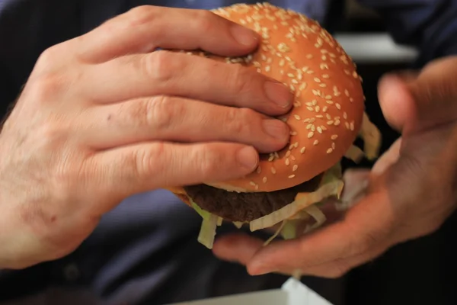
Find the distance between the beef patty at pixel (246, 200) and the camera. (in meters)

0.348 m.

